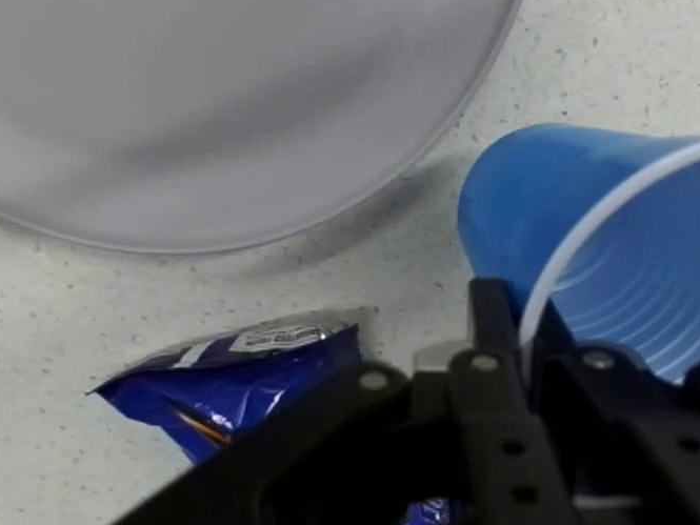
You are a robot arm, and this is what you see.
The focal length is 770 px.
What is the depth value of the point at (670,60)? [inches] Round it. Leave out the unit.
12
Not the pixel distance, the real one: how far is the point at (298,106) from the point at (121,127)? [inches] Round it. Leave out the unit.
3
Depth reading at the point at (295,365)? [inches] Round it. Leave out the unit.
12
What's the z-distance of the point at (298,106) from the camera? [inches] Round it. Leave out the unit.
12
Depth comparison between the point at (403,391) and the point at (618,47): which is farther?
point at (618,47)
